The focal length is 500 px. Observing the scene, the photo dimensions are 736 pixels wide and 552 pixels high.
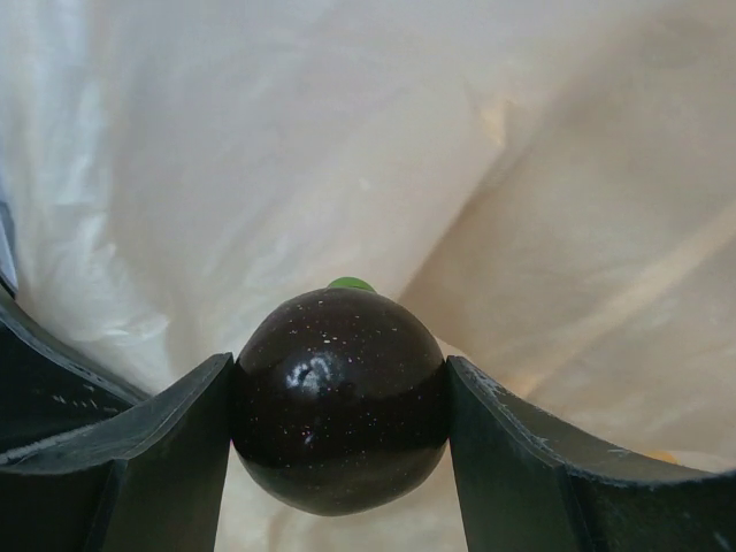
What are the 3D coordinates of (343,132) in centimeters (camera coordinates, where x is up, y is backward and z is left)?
(8.2, -28.8, 1.5)

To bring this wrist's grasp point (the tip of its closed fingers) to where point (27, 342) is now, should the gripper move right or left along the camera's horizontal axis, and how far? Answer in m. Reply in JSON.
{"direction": "left", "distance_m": 0.090}

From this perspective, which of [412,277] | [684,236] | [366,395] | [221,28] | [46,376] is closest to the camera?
[366,395]

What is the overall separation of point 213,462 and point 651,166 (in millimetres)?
208

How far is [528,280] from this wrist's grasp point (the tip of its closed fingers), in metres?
0.119

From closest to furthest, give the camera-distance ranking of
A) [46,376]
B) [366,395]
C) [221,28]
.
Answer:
[366,395] → [46,376] → [221,28]

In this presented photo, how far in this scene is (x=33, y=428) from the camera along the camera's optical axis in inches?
5.82

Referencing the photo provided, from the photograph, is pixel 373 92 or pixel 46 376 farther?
pixel 373 92

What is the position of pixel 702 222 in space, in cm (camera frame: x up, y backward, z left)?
(2.2, -20.5, -13.5)

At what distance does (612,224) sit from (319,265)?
0.146 m

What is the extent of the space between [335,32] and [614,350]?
0.770ft

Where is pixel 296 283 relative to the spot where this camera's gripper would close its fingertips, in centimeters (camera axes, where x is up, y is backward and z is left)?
(2.4, -13.2, 3.3)

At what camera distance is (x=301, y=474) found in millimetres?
119

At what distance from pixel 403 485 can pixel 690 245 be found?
0.524 feet

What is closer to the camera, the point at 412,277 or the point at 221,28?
the point at 412,277

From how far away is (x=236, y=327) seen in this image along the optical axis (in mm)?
269

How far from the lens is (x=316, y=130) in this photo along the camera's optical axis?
29.6 centimetres

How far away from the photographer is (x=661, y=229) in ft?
0.692

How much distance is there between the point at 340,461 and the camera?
0.118m

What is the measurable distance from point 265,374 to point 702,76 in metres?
0.219

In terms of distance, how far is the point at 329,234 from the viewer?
27.9 centimetres

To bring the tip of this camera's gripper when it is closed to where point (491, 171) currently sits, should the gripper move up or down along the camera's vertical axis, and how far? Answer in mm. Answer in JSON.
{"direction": "up", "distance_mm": 79}

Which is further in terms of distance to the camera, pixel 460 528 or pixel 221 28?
pixel 221 28

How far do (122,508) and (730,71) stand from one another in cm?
26.1

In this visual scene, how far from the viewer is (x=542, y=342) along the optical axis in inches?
8.88

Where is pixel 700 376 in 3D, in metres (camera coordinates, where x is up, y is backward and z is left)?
(-0.040, -0.199, -0.131)

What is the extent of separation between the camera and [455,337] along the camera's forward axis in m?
0.242
